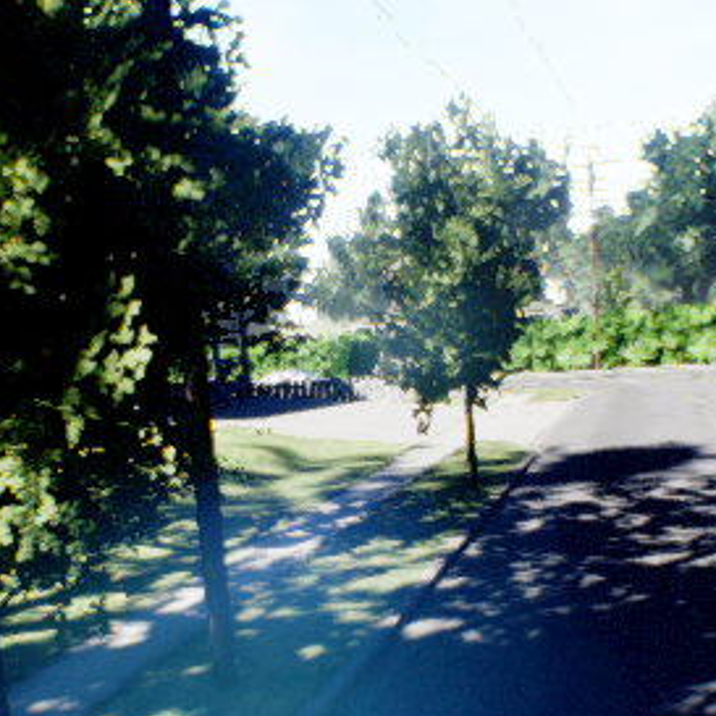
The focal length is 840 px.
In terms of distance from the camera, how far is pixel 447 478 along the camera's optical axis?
17442 mm

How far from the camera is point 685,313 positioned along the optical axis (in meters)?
48.1

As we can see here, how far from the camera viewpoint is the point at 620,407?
95.5 feet

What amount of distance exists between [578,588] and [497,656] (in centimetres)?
231

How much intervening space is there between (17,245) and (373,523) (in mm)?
10559

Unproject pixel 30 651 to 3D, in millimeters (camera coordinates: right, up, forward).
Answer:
(-3674, -3323, 9122)

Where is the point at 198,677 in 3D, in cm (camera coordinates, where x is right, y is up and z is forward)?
(-153, -309, 777)

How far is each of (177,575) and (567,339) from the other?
137 feet

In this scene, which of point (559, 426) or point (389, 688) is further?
point (559, 426)

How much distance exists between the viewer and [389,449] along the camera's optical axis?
912 inches

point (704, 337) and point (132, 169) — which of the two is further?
point (704, 337)

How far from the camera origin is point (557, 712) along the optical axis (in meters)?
6.77

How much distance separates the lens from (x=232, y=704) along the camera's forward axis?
713 cm

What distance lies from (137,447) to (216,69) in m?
81.4

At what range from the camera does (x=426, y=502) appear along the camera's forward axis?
15194 mm

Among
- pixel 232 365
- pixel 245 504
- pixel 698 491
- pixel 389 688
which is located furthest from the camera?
pixel 232 365

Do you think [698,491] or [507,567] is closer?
[507,567]

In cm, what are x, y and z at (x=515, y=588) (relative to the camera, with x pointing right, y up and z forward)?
(194, -289, 1013)

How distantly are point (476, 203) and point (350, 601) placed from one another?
26.9ft

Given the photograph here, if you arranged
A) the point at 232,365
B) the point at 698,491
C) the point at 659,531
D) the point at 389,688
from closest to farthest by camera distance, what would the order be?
the point at 389,688, the point at 659,531, the point at 698,491, the point at 232,365

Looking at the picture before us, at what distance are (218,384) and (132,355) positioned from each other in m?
30.6

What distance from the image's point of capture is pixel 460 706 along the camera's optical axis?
276 inches

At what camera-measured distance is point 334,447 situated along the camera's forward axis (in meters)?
23.9
